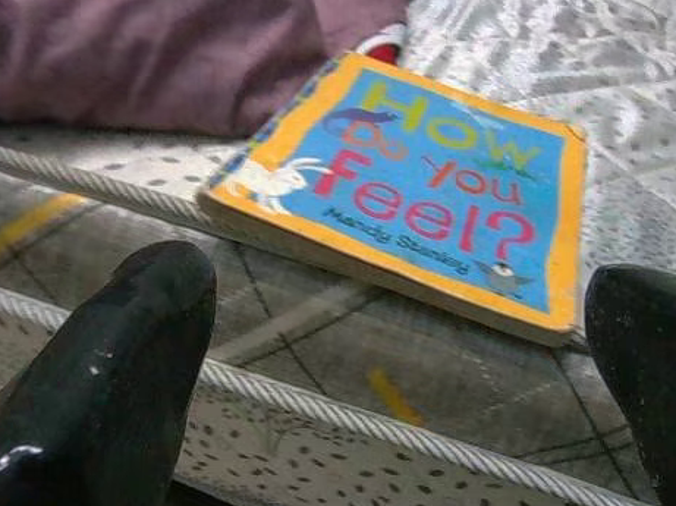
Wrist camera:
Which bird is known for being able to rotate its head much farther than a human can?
The owl.
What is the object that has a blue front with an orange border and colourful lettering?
A children's book.
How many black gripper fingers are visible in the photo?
There are two black gripper fingers visible.
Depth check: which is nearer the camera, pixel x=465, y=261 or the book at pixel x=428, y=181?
pixel x=465, y=261
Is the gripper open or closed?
It is open.
